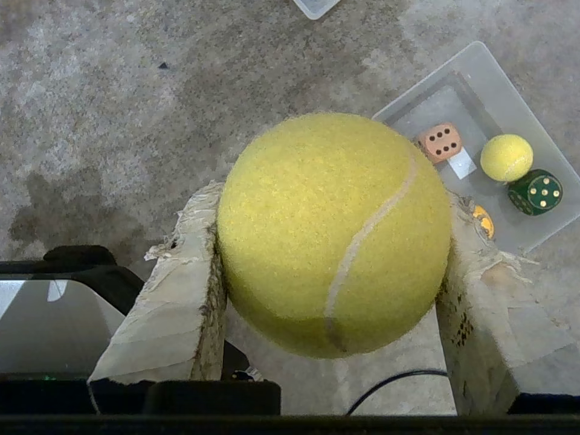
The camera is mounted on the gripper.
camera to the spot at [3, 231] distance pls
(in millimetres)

624 mm

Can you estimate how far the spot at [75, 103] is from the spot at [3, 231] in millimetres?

240 mm

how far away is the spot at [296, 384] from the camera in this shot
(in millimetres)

611 mm

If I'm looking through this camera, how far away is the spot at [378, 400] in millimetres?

602 mm

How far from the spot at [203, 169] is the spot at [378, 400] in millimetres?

454 mm

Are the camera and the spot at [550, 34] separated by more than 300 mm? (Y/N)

Y

